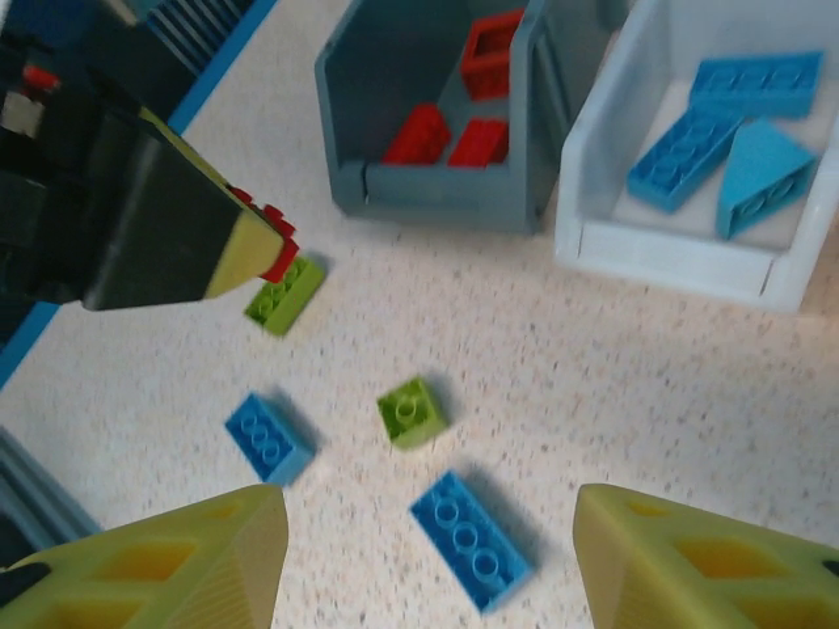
* **the green square brick at (412,416) grasp width (cm):** 3.2
* **nearest pick (the blue brick at (479,553), the grey bin at (388,59)):** blue brick
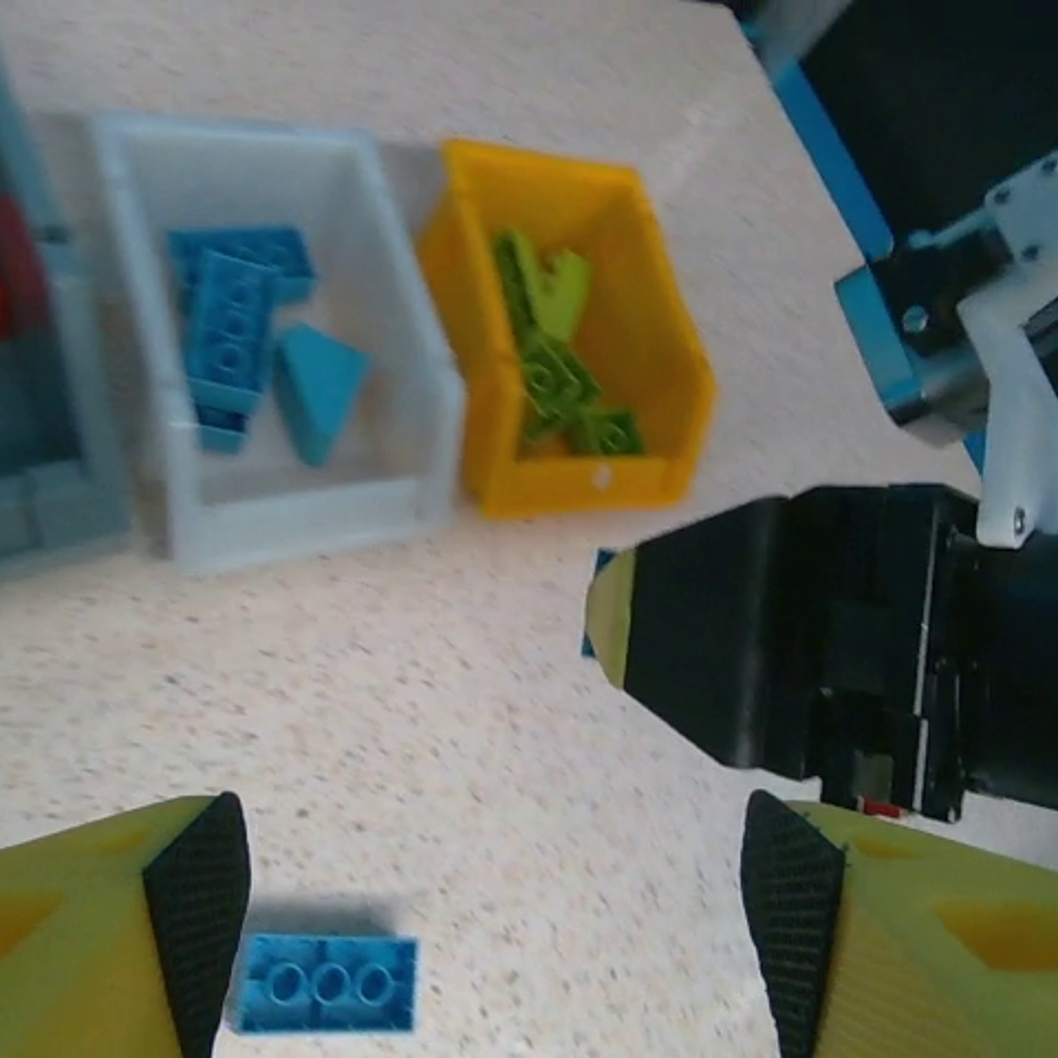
* **the blue brick at (228,351) grasp width (cm):** 3.2
* **nearest pick (the blue lego at (320,373), the white bin):** white bin
